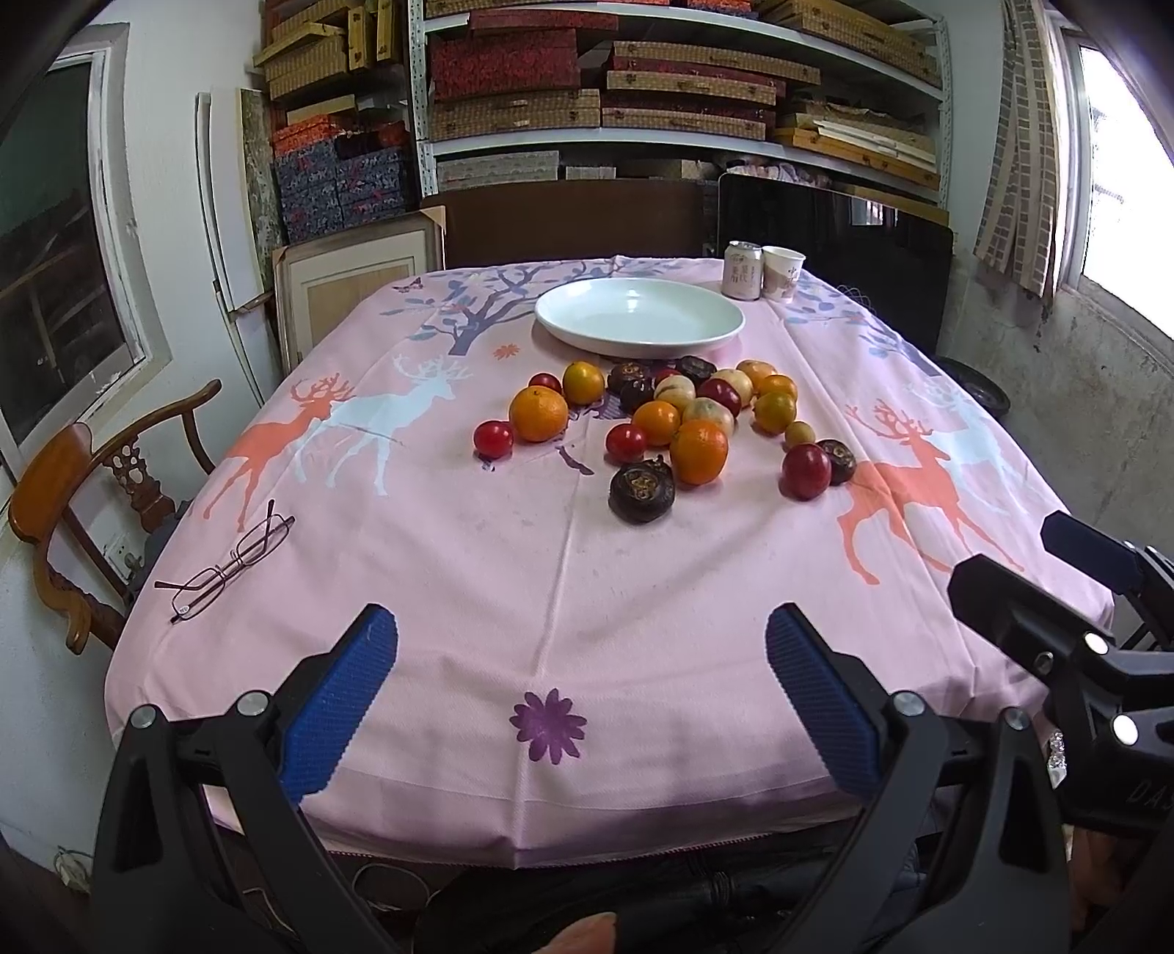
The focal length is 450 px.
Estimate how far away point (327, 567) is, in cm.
25.7
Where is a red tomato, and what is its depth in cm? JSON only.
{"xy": [495, 435], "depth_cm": 33.8}
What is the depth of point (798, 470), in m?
0.293
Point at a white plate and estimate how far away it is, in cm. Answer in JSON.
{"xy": [605, 316], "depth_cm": 55.9}
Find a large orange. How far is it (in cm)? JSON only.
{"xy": [540, 412], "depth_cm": 34.7}
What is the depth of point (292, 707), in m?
0.063
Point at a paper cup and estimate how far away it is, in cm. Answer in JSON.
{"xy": [780, 263], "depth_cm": 59.4}
